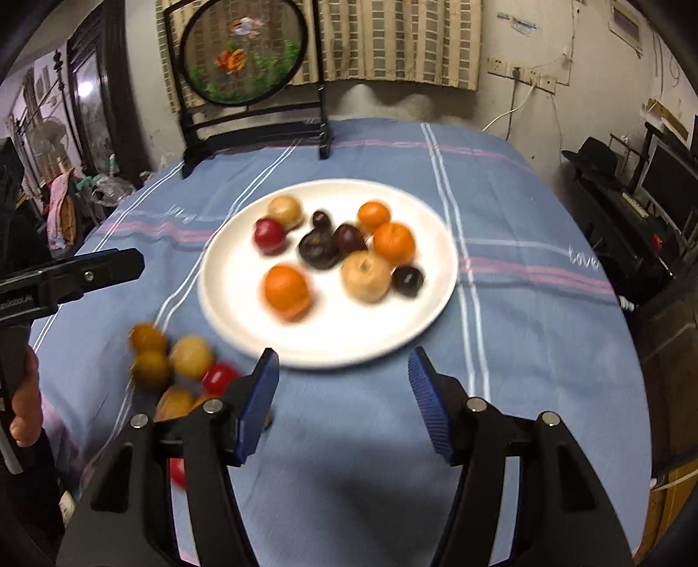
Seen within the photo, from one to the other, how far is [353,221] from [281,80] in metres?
0.386

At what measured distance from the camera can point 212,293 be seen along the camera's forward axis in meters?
0.232

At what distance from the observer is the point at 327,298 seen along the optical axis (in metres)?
0.249

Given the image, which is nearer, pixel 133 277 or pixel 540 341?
pixel 133 277

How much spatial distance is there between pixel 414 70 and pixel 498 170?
2.364 feet

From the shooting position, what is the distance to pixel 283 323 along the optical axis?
233mm

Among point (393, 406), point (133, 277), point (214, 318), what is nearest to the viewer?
point (133, 277)

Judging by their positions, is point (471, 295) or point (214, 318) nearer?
point (214, 318)

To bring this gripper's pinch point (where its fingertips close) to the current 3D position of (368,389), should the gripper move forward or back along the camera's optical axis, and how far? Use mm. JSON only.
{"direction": "forward", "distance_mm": 60}

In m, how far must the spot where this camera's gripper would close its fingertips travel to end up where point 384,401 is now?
0.077

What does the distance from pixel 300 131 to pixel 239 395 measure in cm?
56.4

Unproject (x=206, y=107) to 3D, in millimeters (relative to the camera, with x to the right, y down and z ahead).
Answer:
(-720, -921, 1022)

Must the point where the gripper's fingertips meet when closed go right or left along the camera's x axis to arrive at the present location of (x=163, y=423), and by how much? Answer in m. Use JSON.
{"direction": "left", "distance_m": 0.062}

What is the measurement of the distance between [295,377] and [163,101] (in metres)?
1.681

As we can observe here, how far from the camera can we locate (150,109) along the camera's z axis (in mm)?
1009

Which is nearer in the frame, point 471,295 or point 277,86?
point 471,295

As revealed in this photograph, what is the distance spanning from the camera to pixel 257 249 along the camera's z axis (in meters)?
0.280

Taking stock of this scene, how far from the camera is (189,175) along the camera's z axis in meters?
0.511

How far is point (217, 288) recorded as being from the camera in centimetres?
24.3

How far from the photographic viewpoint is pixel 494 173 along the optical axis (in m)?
0.390

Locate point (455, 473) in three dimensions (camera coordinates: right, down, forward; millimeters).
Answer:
(75, 129, 140)

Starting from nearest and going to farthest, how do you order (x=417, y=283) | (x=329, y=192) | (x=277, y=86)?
1. (x=417, y=283)
2. (x=329, y=192)
3. (x=277, y=86)

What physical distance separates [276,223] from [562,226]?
40.0 centimetres

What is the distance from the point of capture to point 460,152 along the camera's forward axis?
1.461ft

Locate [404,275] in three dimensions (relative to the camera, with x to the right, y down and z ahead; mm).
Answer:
(51, -9, 231)

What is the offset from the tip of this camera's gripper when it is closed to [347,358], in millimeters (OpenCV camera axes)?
(0, 12, 47)

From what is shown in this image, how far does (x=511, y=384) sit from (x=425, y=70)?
99.5 cm
